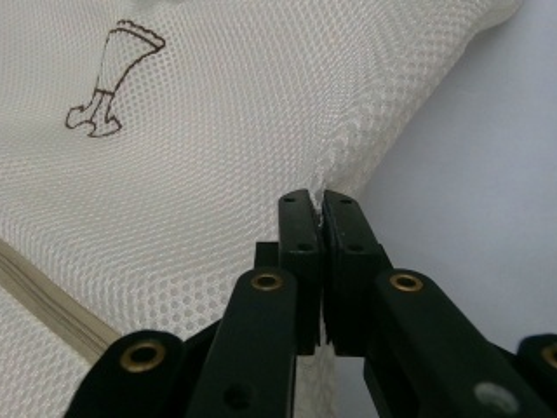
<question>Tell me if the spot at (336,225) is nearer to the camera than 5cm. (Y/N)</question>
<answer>N</answer>
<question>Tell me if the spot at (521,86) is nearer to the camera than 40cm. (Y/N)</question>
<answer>Y</answer>
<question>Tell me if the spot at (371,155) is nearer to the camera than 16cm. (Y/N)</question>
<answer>Y</answer>
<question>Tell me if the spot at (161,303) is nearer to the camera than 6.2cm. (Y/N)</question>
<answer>N</answer>
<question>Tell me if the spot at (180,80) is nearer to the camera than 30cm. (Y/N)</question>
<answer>Y</answer>
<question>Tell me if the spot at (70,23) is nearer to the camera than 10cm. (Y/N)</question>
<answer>N</answer>
